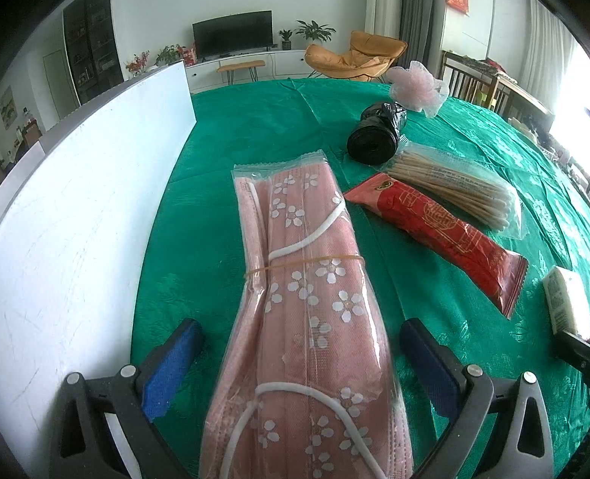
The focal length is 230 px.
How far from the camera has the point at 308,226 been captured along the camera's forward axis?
0.376 feet

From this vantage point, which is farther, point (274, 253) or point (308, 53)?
point (308, 53)

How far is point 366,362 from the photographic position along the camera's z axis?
7.5 centimetres

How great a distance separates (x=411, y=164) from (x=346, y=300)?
0.510 feet

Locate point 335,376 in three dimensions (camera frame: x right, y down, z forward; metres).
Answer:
(0.014, 0.049, 0.073)

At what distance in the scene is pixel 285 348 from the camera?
82 millimetres

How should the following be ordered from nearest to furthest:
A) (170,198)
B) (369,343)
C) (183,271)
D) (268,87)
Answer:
1. (369,343)
2. (183,271)
3. (170,198)
4. (268,87)

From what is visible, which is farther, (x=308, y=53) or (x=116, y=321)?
(x=308, y=53)

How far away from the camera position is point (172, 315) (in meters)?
0.12

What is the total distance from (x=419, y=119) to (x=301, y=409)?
392mm

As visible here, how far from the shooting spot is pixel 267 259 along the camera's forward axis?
0.361 feet

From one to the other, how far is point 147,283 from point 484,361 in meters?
0.22

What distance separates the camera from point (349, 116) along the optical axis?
0.28m

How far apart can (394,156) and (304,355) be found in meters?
0.19

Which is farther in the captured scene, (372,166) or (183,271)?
(372,166)

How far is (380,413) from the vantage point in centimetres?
6.2

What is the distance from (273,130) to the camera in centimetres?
25.1

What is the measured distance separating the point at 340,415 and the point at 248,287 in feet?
0.22

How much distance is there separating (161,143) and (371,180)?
0.19 metres

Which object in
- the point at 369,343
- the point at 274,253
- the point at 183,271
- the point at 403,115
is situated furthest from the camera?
the point at 403,115

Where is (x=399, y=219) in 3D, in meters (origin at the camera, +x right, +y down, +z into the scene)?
(0.068, -0.013, 0.140)

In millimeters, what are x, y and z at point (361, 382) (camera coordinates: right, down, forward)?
(24, 51, 70)

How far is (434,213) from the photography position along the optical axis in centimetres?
12.3
